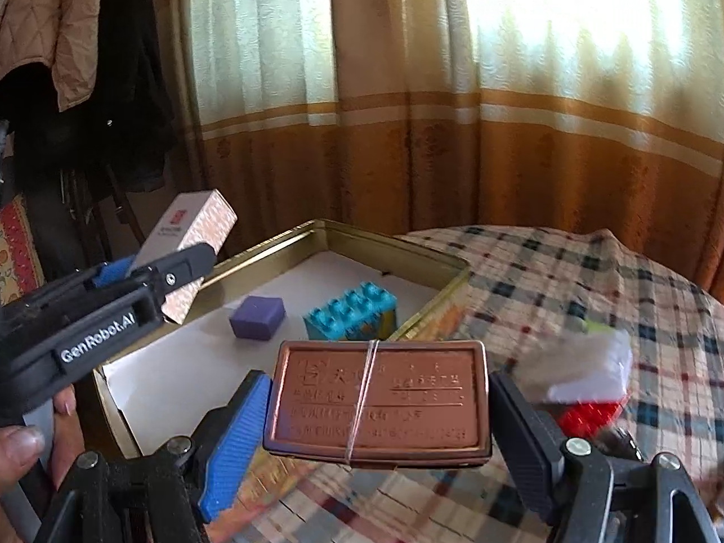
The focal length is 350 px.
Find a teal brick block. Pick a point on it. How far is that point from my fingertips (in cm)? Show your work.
Where the fingertips would meet: pixel (379, 379), depth ≈ 12.9 cm
Teal brick block: pixel (349, 316), depth ≈ 23.7 cm
Ahead = object depth - fingertip depth = 23.7 - 12.9 = 10.8 cm
Right of the fingertips ≈ -2.0 cm
Down from the fingertips ≈ -1.4 cm
Distance = sqrt(ahead^2 + right^2 + down^2) = sqrt(10.8^2 + (-2.0)^2 + (-1.4)^2) = 11.1 cm
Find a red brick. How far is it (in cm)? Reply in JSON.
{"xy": [591, 413], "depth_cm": 17.9}
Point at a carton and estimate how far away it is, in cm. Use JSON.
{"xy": [186, 239], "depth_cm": 16.8}
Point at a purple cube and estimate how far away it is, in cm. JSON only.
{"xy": [256, 319], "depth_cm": 27.5}
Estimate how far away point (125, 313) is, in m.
0.10
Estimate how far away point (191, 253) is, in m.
0.16
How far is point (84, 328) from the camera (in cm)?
8.4
